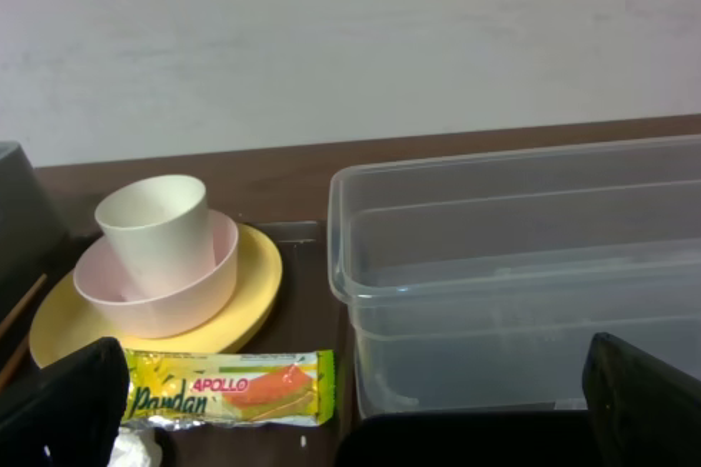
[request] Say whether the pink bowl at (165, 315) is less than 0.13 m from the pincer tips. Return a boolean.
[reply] False
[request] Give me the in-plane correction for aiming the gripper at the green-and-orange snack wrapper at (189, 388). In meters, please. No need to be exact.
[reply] Left: 0.09 m, down: 0.14 m
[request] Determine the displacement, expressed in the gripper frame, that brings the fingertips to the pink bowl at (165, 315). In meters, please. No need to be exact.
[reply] Left: 0.12 m, down: 0.13 m, forward: 0.18 m
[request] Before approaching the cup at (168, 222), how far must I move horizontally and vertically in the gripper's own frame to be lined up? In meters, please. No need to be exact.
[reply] Left: 0.11 m, down: 0.06 m
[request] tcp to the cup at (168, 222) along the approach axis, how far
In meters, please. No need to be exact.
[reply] Around 0.19 m
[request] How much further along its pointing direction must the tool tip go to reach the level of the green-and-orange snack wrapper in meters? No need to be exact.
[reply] Around 0.13 m
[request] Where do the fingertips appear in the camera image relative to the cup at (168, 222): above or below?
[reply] Below
